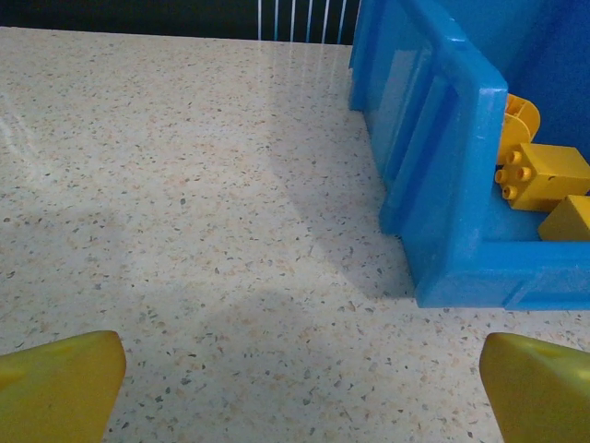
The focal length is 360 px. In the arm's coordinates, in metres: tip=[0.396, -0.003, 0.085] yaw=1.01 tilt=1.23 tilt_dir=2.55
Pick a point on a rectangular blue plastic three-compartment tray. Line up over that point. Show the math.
Rectangular blue plastic three-compartment tray: pixel (435, 65)
Where the gripper would land: (283, 427)
Offset right in the picture ≈ 0.053 m
Offset up in the picture ≈ 0.109 m
Picture right, in the arm's axes = (cos(yaw), sin(yaw)) = (cos(1.01), sin(1.01)) = (0.532, 0.847)
Picture up, in the arm's axes = (-sin(yaw), cos(yaw)) = (-0.847, 0.532)
Move = offset right · picture right + offset up · picture up = 0.053 · (0.532, 0.847) + 0.109 · (-0.847, 0.532) = (-0.064, 0.103) m
New position = tip + move = (0.396, -0.003) + (-0.064, 0.103) = (0.332, 0.100) m
Distance to move = √((-0.064)² + 0.103²) = 0.121 m
Lined up already (within 0.02 m)? 0.121 ≥ 0.02, so no
